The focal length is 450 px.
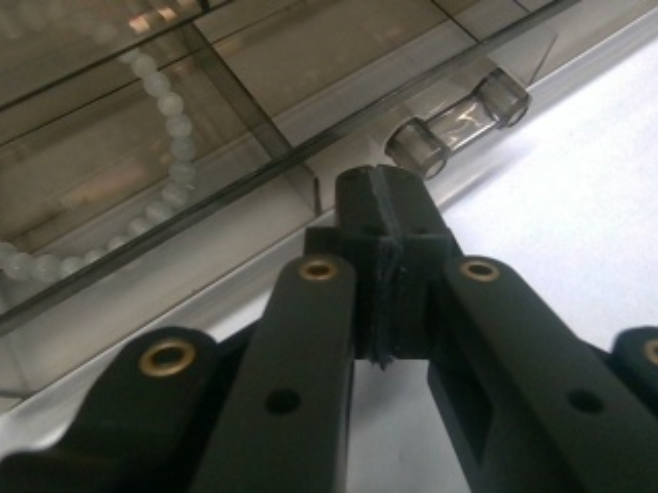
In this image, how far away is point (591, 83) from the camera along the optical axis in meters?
0.127

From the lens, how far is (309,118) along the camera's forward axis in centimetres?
12.2

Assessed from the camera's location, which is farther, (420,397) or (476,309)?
(420,397)

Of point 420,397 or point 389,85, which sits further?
point 389,85

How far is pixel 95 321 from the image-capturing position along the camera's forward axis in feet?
0.331

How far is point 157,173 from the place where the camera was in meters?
0.114

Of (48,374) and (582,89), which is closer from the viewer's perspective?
(48,374)

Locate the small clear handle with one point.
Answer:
(461, 124)

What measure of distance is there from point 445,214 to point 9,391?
0.346ft

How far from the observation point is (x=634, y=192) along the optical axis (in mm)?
113

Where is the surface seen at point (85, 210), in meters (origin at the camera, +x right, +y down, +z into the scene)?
(-0.059, -0.009, 0.110)

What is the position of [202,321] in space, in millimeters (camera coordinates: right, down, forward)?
(-28, 17, 101)

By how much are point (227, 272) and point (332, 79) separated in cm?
6.3

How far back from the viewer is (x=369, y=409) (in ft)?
0.307

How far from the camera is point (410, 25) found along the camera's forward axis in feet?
0.442

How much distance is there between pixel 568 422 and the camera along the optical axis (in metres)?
0.049

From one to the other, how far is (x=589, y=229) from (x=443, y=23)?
76mm

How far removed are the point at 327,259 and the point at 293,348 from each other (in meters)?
0.023

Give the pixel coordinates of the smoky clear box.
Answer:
[216,114]
